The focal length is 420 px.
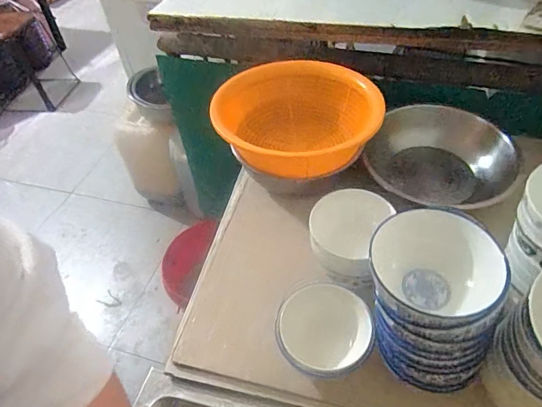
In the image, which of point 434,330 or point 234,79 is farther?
point 234,79

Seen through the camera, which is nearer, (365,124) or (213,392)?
(213,392)

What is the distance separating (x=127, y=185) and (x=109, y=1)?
761 millimetres

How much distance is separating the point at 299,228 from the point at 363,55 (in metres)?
0.392

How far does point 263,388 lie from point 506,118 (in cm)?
70.5

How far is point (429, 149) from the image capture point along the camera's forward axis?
823mm

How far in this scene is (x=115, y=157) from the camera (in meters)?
1.950

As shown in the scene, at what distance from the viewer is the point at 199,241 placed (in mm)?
1411

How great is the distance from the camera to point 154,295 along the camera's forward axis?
1.598m

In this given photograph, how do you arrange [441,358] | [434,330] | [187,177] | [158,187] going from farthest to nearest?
1. [158,187]
2. [187,177]
3. [441,358]
4. [434,330]

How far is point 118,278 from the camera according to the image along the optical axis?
1.664 meters

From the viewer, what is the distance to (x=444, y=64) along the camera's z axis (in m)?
0.818

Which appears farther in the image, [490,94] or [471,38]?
[490,94]

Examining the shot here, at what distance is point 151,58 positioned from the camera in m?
1.632

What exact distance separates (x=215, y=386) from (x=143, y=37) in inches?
54.02

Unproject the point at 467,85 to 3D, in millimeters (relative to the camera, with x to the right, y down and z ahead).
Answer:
(395, -239, 833)

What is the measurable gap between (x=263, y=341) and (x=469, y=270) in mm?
309

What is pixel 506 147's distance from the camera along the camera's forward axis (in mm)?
736

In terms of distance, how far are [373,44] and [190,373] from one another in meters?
0.667

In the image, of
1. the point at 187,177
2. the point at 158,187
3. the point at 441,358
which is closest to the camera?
the point at 441,358

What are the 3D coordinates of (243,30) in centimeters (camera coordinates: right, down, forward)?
(-5.6, -35.6, 86.3)

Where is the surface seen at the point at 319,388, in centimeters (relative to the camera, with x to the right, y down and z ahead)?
(6.5, 24.6, 55.8)

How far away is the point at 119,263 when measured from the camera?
1691mm
